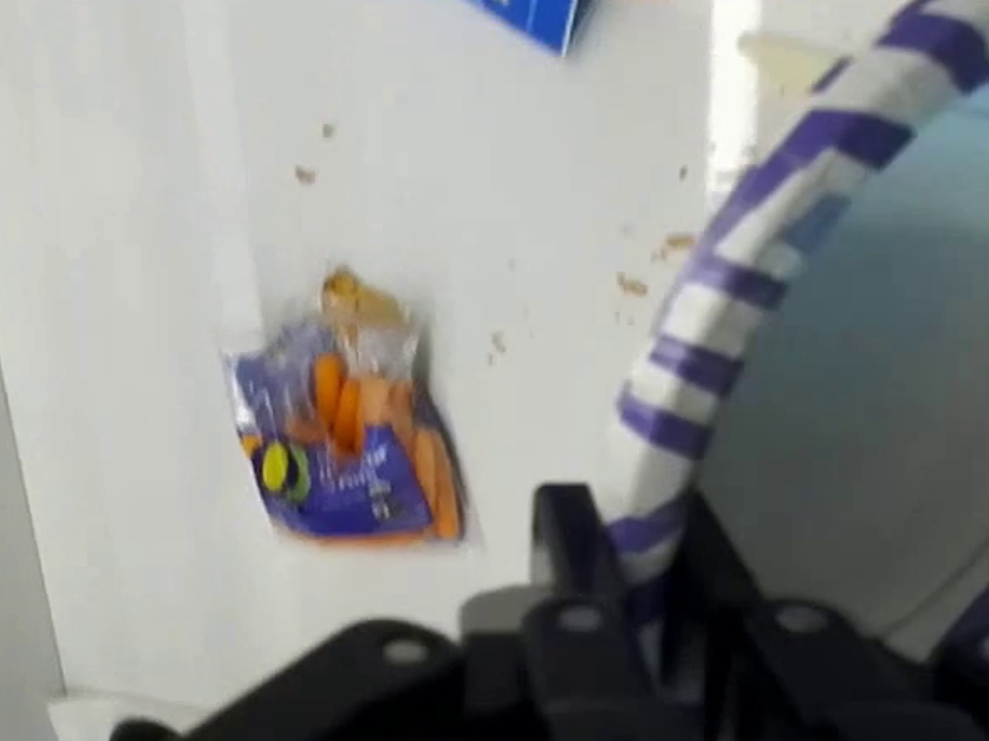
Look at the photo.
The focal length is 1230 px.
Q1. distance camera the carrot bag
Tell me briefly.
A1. Close to 471 mm.

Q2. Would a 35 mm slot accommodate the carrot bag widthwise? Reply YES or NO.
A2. NO.

